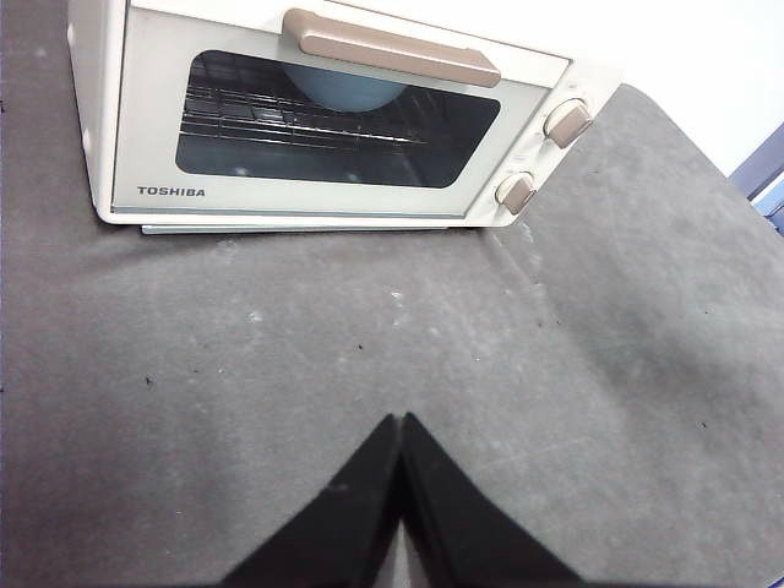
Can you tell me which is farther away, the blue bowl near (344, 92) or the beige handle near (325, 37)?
The blue bowl.
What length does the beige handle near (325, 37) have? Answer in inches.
Approximately 5.3 in.
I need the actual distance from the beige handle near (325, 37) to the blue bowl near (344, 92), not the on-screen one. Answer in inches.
Approximately 2.9 in.
